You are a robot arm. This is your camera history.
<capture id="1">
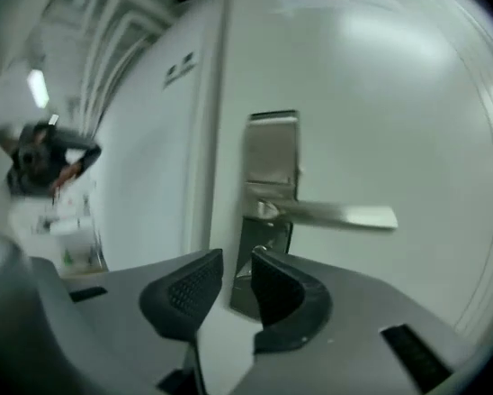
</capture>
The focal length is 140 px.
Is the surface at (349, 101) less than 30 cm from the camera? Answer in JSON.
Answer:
{"estimate": true}
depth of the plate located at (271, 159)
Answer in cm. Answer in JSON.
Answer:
{"estimate_cm": 18.0}
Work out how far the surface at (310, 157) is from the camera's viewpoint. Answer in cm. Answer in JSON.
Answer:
{"estimate_cm": 16.4}
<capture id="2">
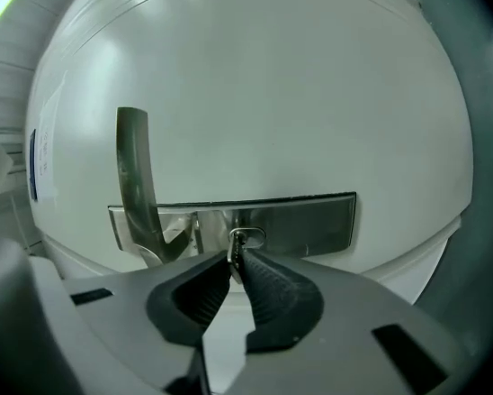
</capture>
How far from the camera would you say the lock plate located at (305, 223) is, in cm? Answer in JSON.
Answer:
{"estimate_cm": 14.6}
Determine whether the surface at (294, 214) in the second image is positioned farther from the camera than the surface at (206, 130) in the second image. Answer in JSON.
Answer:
{"estimate": true}
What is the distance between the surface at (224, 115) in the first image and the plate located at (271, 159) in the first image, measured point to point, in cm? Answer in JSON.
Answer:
{"estimate_cm": 11.9}
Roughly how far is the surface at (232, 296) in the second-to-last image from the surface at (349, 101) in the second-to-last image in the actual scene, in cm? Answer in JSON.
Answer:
{"estimate_cm": 34.8}
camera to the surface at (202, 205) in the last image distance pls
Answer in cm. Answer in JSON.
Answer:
{"estimate_cm": 14.0}
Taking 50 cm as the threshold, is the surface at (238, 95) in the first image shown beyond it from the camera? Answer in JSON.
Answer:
{"estimate": false}
